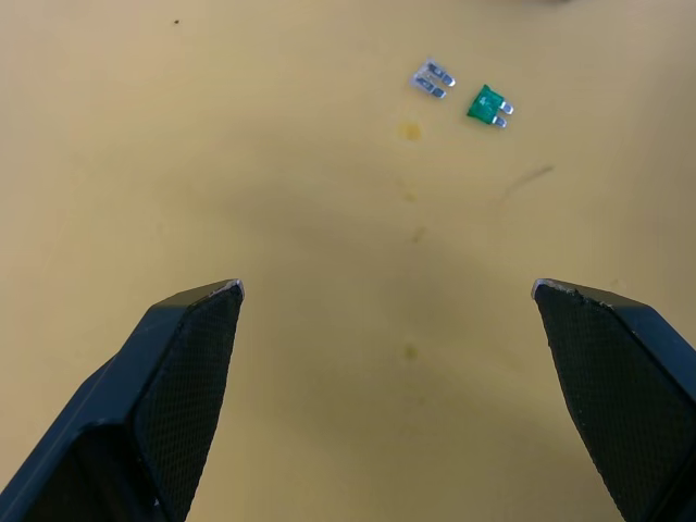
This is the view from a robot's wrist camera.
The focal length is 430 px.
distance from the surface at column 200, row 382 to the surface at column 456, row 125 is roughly 16.3 centimeters
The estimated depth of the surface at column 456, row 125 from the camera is 19.2 centimeters.
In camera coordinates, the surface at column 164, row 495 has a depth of 6.2 centimeters.
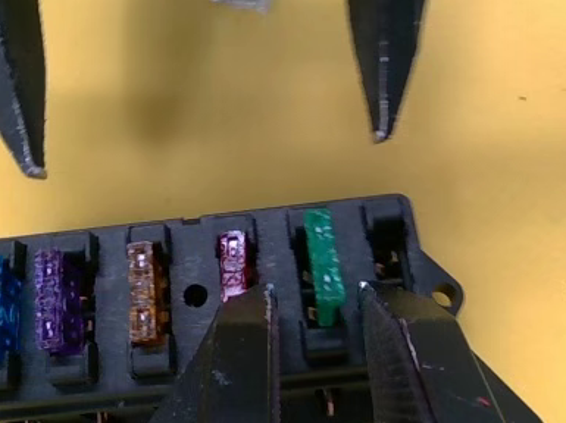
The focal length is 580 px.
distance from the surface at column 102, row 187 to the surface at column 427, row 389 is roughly 11.1 centimeters
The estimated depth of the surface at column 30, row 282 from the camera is 11.9 centimeters.
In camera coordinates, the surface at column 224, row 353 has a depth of 7.3 centimeters.
